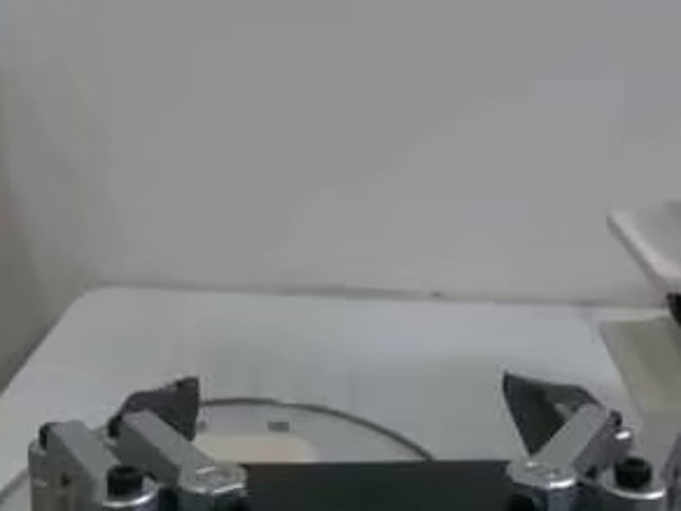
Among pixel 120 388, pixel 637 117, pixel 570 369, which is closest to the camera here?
pixel 120 388

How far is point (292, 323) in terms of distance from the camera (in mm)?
668

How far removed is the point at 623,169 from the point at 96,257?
492 mm

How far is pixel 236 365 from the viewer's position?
60.1 centimetres

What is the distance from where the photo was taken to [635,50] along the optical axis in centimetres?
64.5

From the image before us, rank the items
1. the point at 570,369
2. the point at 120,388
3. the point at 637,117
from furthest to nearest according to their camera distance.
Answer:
the point at 637,117 > the point at 570,369 > the point at 120,388

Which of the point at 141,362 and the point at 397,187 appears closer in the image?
the point at 141,362

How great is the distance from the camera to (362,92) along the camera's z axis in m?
0.664

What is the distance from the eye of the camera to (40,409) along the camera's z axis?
1.742ft

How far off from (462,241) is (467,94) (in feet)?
0.445

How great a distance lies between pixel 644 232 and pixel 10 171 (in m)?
0.571

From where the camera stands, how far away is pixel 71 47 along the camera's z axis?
656 millimetres

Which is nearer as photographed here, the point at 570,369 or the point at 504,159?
the point at 570,369

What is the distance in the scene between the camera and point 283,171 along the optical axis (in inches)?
27.22

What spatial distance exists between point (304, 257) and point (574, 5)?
0.323 metres

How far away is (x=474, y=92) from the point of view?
0.662 m

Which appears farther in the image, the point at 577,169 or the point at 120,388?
the point at 577,169

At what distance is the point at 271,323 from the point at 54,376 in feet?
0.604

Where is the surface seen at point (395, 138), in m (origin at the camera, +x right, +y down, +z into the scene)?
(0.048, -0.104, 0.678)

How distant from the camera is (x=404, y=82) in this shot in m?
0.661

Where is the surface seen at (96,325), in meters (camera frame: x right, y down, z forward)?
(-0.208, 0.059, 0.648)

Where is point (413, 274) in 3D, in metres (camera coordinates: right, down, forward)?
(0.068, 0.017, 0.725)

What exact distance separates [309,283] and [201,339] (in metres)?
0.134
